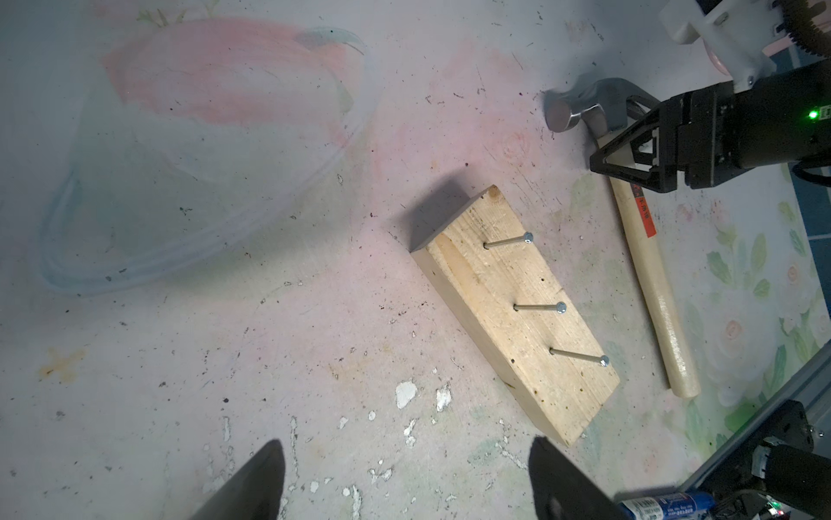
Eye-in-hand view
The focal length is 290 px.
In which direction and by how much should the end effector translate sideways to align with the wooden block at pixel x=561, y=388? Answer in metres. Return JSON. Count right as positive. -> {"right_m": 0.129}
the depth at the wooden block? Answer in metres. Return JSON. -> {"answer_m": 0.242}
